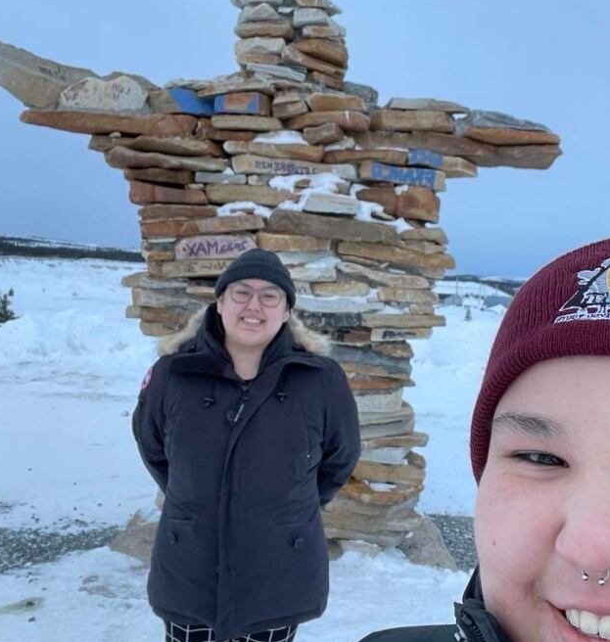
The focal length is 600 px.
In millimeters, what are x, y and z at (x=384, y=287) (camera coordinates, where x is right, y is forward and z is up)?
(572, 4328, 243)

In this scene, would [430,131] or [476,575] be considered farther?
[430,131]

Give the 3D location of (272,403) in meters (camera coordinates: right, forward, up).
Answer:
(-0.12, 2.20, -0.30)

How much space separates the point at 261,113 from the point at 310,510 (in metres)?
2.95

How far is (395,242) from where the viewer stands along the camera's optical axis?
169 inches

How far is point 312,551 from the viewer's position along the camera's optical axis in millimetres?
2204

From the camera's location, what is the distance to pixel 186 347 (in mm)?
2338

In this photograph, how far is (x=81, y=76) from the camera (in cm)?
427

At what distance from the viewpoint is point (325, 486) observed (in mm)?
2554

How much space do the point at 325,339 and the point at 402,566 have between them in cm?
225

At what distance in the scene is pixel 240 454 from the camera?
211 cm

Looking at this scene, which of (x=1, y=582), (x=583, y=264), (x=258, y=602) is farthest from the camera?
(x=1, y=582)

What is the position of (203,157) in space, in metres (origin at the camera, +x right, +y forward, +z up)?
(-0.72, 4.34, 1.17)

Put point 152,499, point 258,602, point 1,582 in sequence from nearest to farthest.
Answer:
1. point 258,602
2. point 1,582
3. point 152,499

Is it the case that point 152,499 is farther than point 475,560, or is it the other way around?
point 152,499

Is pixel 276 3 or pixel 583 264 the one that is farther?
pixel 276 3

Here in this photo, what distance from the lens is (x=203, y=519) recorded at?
6.90 ft

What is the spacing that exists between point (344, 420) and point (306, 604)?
677 millimetres

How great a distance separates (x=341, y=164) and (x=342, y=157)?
0.05m

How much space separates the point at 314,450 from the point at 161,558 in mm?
664

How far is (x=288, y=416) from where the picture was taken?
2208mm

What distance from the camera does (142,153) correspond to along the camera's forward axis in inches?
170

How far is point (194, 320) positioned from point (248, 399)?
0.50 meters
